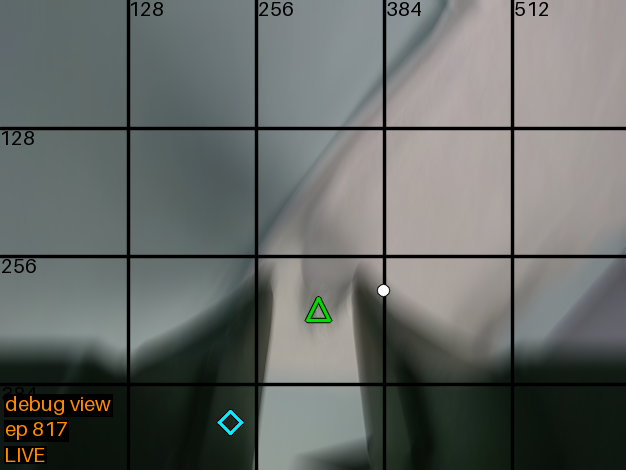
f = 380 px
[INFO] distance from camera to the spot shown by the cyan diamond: 3.0 inches
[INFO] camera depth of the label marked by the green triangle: 7.6 inches
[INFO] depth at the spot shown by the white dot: 8.7 inches
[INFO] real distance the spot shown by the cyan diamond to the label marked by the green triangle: 4.7 inches
